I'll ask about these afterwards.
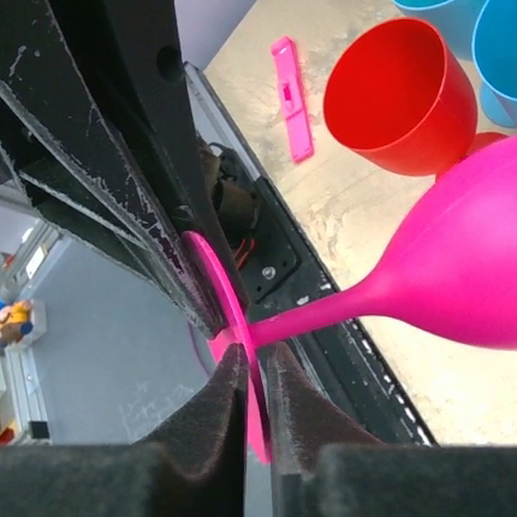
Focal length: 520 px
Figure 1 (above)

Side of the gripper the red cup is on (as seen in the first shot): right
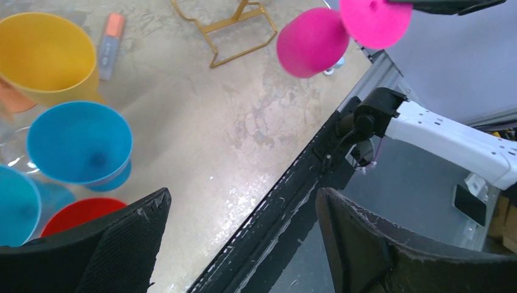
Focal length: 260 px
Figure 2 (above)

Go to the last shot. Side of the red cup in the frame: left.
